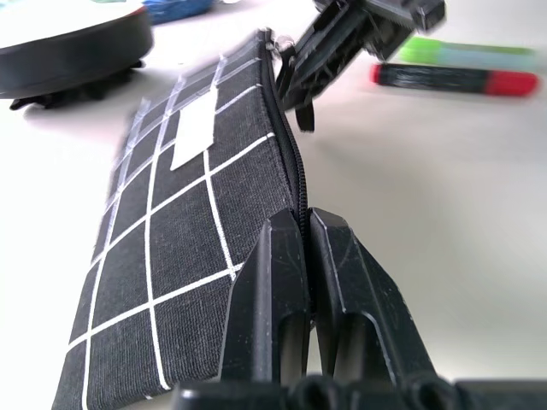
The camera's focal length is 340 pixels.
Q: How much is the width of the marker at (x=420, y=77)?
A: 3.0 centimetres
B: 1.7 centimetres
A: B: 1.7 centimetres
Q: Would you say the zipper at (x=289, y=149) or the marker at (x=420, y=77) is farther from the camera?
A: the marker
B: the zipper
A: A: the marker
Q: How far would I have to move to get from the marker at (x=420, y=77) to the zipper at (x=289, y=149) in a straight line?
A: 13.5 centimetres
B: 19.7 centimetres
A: B: 19.7 centimetres
